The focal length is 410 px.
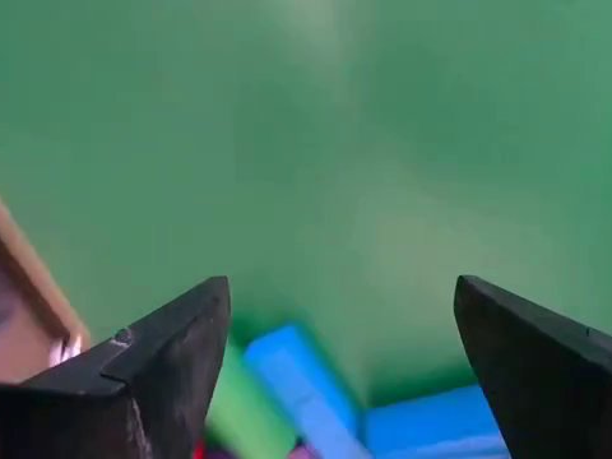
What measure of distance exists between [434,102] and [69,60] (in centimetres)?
14.3

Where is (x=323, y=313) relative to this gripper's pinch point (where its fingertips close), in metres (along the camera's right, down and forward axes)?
(-0.005, 0.020, 0.081)

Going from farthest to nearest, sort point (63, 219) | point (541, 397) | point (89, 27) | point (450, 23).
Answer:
point (63, 219)
point (89, 27)
point (450, 23)
point (541, 397)

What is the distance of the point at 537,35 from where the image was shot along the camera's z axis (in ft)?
0.437

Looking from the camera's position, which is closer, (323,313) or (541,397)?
(541,397)

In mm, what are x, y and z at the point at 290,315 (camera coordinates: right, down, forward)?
(-7, 40, 194)

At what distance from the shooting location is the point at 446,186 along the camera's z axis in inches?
6.22

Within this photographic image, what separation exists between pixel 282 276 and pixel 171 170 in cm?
6.6

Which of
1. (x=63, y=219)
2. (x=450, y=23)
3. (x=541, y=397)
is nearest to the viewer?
(x=541, y=397)

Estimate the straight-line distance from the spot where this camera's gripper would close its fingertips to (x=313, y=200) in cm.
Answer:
6.9

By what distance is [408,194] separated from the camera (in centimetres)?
16.2

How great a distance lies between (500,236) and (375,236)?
49mm

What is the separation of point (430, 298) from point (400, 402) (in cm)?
6.0

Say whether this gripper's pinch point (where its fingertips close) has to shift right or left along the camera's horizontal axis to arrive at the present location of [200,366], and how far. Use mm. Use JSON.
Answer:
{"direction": "left", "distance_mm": 34}

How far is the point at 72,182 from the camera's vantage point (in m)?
0.188

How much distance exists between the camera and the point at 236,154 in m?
0.168

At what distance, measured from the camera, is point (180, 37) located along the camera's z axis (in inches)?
6.07

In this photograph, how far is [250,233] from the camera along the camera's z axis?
181 mm

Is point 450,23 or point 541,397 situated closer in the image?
point 541,397

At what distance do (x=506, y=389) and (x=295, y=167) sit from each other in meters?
0.110

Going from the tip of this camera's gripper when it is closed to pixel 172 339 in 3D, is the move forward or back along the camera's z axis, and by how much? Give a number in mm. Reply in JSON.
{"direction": "back", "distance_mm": 38}

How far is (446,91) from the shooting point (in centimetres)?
14.5

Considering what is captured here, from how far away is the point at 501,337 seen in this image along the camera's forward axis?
86 mm

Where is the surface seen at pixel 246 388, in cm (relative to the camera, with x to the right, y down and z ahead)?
(-2.7, 7.2, 18.9)

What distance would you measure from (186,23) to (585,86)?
141mm

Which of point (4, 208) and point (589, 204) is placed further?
point (4, 208)

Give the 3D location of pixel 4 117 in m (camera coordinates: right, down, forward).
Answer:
(-0.131, -0.048, 0.181)
